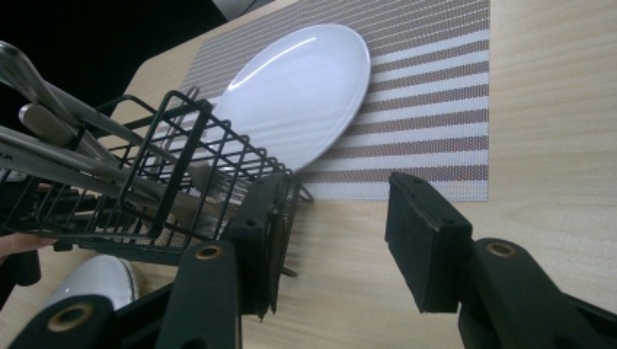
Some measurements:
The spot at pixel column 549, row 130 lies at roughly 0.20 m from the camera.
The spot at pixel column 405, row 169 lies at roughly 0.24 m from the camera.
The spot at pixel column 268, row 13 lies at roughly 0.48 m from the camera.
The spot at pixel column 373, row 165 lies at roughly 0.25 m from the camera.
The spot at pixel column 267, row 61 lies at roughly 0.39 m from the camera.
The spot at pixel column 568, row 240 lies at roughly 0.17 m from the camera.
